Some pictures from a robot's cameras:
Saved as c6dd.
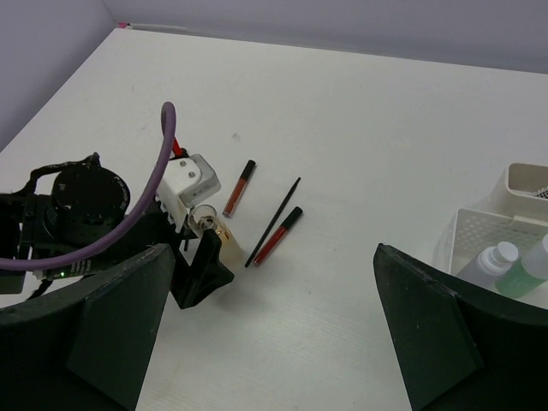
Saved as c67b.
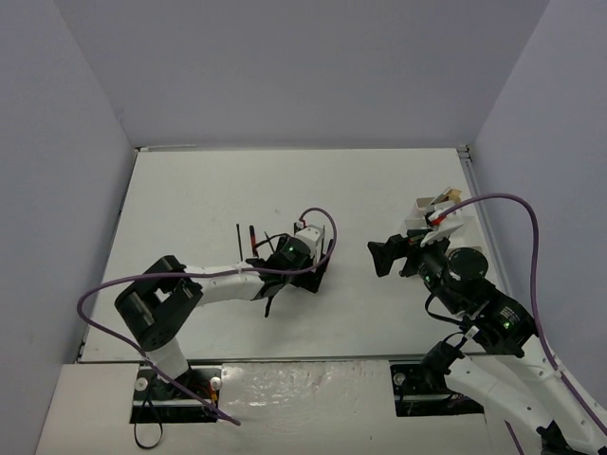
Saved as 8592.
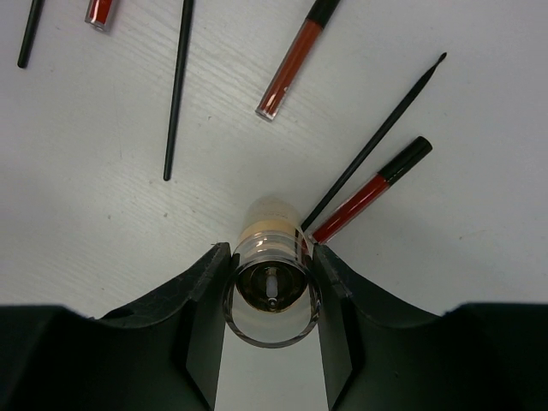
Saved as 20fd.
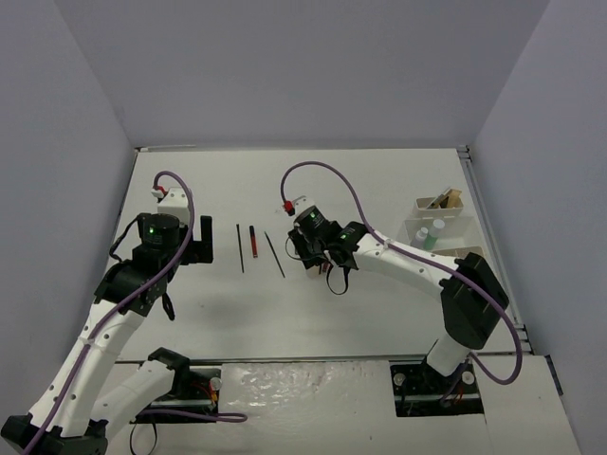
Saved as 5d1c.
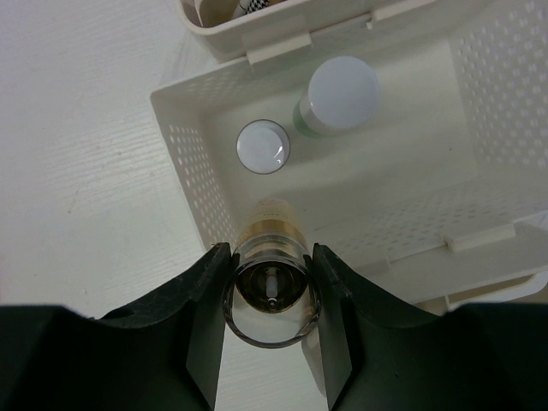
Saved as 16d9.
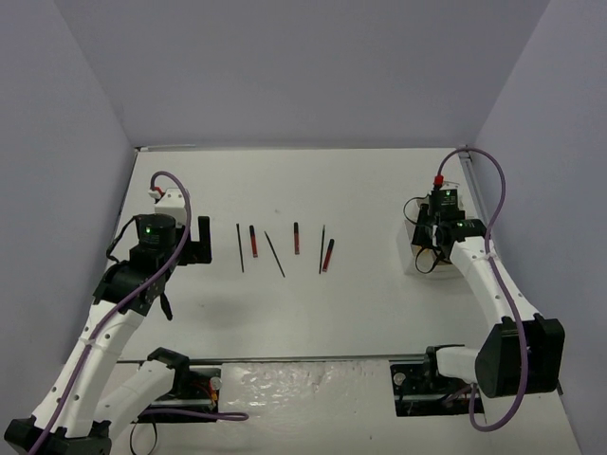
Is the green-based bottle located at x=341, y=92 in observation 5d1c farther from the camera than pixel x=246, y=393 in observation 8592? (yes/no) No.
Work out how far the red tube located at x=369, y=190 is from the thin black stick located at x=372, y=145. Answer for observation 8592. 3.1 cm.
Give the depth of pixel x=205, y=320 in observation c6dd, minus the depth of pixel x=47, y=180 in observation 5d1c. 17.5 cm.
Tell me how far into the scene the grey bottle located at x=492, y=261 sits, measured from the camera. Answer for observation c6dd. 32.0 cm.
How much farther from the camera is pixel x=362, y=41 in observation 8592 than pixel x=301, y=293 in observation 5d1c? 9.8 cm.
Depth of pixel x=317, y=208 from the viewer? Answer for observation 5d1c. 26.7 cm.
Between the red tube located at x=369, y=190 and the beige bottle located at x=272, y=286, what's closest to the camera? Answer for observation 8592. The beige bottle.
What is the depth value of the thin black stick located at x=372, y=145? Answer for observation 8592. 23.0 cm.
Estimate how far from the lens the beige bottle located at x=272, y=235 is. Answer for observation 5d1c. 13.8 cm.
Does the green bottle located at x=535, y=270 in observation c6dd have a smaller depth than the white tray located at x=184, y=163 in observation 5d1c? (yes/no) No.
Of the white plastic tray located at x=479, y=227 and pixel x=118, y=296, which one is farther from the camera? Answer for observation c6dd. The white plastic tray located at x=479, y=227.
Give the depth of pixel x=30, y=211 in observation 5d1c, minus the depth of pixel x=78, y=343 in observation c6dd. 18.8 cm.
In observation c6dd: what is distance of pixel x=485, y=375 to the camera 7.0 cm.
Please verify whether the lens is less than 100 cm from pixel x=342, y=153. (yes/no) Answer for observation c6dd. Yes.
